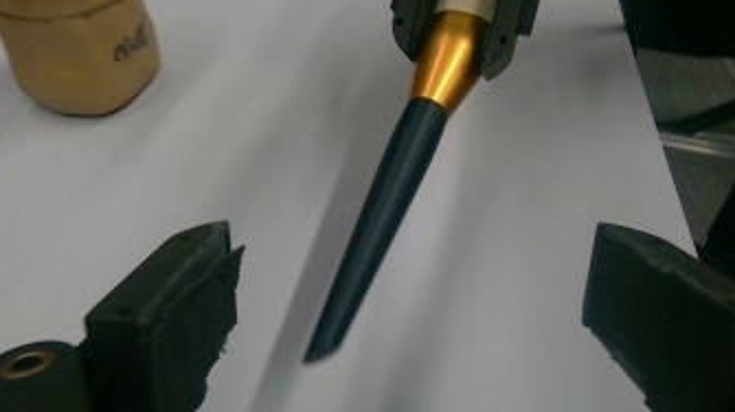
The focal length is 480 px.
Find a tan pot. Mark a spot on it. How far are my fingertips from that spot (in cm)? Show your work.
Where the fingertips would meet: at (409, 251), depth ≈ 11.4 cm
Tan pot: at (75, 31), depth ≈ 24.6 cm
Ahead = object depth − fingertip depth = 24.6 − 11.4 = 13.2 cm
Right of the fingertips ≈ -16.2 cm
Down from the fingertips ≈ -10.5 cm
Straight-line distance = √(ahead² + right² + down²) = √(13.2² + (-16.2)² + (-10.5)²) = 23.4 cm
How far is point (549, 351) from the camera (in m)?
0.207
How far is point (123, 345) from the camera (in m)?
0.064
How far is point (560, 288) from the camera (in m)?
0.228
